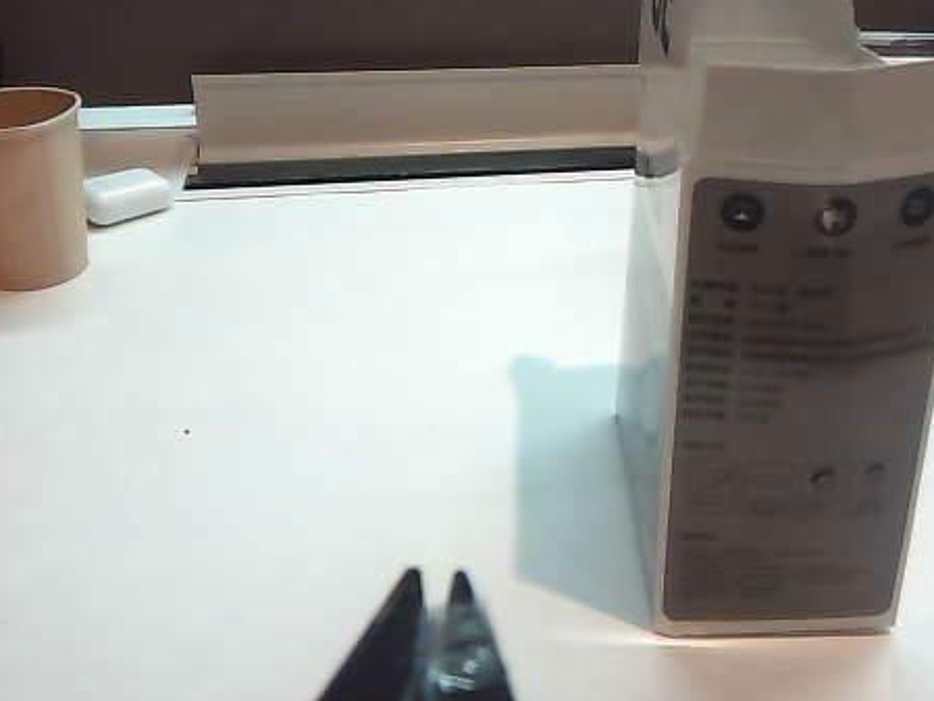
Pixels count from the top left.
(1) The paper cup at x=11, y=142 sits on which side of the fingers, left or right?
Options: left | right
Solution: left
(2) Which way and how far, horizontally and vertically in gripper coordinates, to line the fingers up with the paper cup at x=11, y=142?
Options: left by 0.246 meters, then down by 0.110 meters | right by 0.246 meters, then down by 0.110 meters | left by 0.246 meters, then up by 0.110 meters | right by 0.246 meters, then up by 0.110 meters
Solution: left by 0.246 meters, then down by 0.110 meters
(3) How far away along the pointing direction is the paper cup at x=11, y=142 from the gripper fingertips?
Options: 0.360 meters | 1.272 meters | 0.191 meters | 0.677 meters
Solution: 0.360 meters
